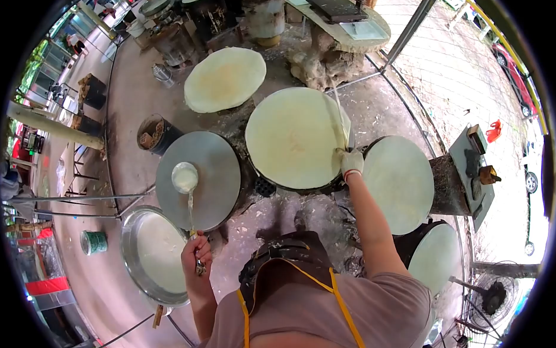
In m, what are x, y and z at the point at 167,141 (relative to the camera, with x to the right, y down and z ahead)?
(-0.825, -0.245, 1.167)

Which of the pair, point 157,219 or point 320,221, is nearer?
point 157,219

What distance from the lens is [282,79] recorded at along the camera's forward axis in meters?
1.627

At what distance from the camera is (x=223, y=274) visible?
1.392 meters

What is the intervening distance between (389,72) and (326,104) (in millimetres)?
1810

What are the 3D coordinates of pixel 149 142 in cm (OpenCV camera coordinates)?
(-99.1, -24.4, 113.7)

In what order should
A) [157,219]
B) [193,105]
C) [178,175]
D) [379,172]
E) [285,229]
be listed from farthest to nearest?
1. [285,229]
2. [157,219]
3. [193,105]
4. [379,172]
5. [178,175]

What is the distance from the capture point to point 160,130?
1.200 meters

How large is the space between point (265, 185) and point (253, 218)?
0.631 m

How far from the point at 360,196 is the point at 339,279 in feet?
0.794

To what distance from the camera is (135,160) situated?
64.23 inches

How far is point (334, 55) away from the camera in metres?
1.160

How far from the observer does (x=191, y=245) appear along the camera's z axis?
0.345 metres

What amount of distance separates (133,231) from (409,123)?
2.558 m

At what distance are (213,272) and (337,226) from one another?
3.763ft

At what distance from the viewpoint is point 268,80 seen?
163.3 cm

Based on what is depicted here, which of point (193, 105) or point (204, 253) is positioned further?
point (193, 105)

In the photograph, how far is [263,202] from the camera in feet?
4.724

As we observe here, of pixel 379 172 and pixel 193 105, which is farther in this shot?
pixel 193 105

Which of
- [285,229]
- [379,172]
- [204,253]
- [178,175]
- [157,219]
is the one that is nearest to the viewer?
[204,253]

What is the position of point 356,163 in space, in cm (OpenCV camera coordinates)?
(24.0, -3.1, 52.1)

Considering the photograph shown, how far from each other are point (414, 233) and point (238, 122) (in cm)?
109.5

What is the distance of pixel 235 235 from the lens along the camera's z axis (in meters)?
1.408
